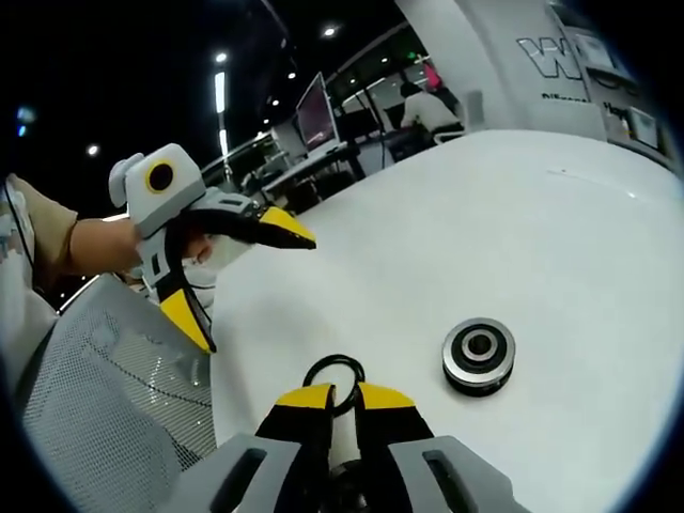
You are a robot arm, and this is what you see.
**What's the 3D distance the point at (x=401, y=344) to the point at (x=461, y=437), in centimetres? No need to be exact.**
8 centimeters

**Which is closer: the point at (x=401, y=344), the point at (x=384, y=211)?**
the point at (x=401, y=344)

**How do the point at (x=398, y=372) and the point at (x=519, y=170) compare, which is closer to the camera?**
the point at (x=398, y=372)

**How far away does the point at (x=187, y=183) sit from the point where this was shot, in centimetres? No need to be exact.**
15 centimeters

**The point at (x=384, y=211) to the point at (x=187, y=183), how far, in centimetres? No need to be exact.**
28 centimeters

**Let me know the depth of the point at (x=449, y=319). [centimetres] No need to be exact.**
14 centimeters

